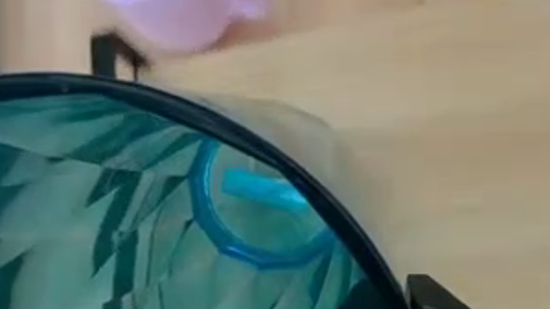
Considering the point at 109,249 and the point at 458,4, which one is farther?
the point at 458,4

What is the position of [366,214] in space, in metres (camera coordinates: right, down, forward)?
(0.040, 0.026, 0.251)

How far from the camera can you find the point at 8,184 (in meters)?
0.137

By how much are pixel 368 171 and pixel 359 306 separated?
0.173 metres

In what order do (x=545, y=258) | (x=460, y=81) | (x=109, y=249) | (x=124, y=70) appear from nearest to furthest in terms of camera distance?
(x=109, y=249) < (x=545, y=258) < (x=460, y=81) < (x=124, y=70)

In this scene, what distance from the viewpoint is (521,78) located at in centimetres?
24.8

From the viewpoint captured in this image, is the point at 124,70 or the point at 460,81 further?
the point at 124,70

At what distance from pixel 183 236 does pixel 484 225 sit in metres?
0.130

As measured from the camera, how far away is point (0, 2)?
0.544m

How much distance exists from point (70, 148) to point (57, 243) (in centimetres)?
2.7

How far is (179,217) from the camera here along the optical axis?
16.9 centimetres

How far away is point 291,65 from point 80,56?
282 millimetres

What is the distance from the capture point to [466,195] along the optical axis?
0.241 meters

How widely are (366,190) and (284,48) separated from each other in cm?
7.9

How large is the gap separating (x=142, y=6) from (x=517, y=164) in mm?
257

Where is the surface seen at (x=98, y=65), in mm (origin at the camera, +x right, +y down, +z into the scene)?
(-131, -66, 470)

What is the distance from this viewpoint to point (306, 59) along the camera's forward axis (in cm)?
27.9

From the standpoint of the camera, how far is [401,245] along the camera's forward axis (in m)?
0.243

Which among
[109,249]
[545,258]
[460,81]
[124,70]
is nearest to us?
[109,249]

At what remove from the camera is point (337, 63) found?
0.274m

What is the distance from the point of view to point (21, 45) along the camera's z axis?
52.6 cm

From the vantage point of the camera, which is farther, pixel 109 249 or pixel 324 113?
pixel 324 113

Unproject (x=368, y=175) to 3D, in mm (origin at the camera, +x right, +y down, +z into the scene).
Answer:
(41, 9, 255)
